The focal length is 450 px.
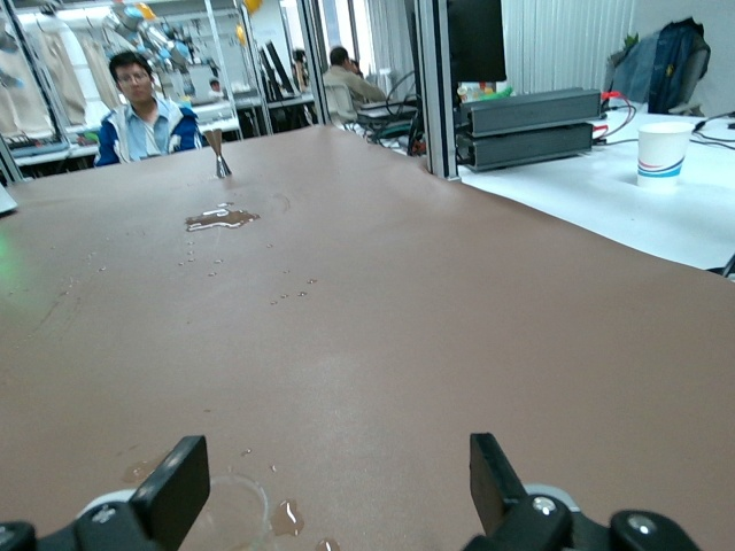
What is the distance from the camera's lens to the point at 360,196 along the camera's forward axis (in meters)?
0.791

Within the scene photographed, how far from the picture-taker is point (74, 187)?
4.339ft

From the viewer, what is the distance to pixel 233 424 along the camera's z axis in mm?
312

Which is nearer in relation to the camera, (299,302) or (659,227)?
(299,302)

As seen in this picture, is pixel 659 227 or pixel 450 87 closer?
pixel 659 227

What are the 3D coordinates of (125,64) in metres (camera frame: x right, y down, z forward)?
(-1.197, -1.041, 2.154)

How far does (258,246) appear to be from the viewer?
63.3cm

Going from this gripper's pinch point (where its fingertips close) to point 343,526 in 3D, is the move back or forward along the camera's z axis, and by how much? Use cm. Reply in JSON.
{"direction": "forward", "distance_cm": 6.7}

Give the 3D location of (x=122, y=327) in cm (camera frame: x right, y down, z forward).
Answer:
(-26.1, 5.3, 46.4)

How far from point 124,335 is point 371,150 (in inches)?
33.96

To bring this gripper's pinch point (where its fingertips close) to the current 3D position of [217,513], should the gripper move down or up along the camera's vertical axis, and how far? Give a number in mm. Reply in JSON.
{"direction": "down", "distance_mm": 74}

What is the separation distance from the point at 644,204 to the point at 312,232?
0.460m

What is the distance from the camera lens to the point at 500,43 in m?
1.007

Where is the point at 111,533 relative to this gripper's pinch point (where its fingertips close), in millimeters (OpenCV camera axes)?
(-46, -4, -68)

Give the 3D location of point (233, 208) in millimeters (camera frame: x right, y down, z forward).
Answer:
(-258, -130, 838)

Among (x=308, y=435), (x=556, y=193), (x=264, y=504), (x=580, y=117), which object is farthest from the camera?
(x=580, y=117)

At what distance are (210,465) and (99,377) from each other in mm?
177

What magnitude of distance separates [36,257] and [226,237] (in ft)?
1.096

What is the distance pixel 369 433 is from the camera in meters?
0.287

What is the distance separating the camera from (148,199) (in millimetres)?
1031

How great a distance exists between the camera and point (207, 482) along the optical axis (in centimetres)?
14.8

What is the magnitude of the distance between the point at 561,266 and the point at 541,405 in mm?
206

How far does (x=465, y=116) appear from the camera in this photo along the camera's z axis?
2.811 ft

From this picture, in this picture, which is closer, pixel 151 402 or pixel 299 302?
pixel 151 402

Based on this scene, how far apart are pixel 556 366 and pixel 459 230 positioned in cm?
29.2

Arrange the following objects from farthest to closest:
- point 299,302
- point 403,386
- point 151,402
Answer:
point 299,302
point 151,402
point 403,386

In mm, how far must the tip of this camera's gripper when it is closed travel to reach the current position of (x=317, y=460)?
123
